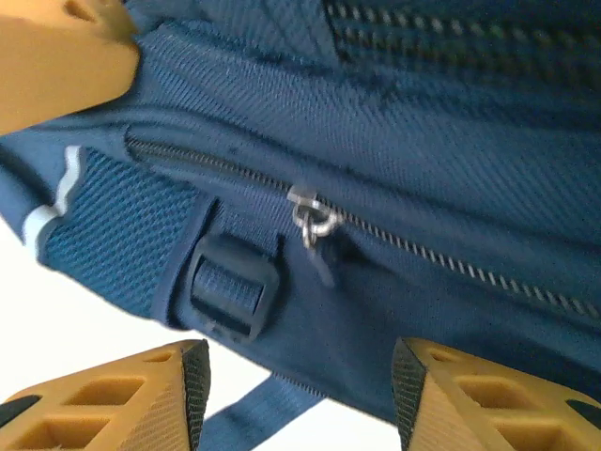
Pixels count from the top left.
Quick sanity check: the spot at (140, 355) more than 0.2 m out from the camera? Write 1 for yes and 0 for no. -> 0
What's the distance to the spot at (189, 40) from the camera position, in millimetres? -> 81
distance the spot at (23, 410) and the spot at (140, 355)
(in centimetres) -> 2.2
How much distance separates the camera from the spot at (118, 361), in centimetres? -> 7.7
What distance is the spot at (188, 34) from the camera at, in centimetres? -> 8.1
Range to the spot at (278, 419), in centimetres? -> 17.7
